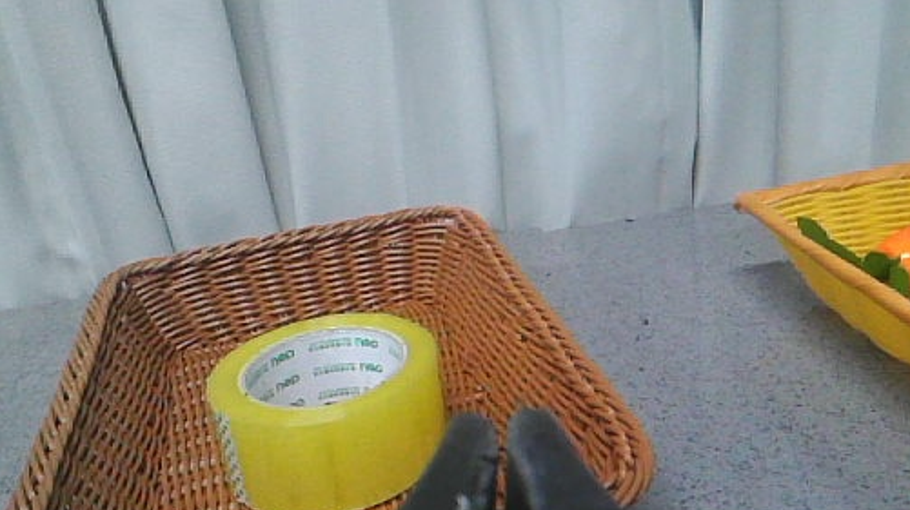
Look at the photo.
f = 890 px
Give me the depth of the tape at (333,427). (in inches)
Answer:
15 inches.
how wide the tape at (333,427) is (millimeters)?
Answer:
102 millimeters.
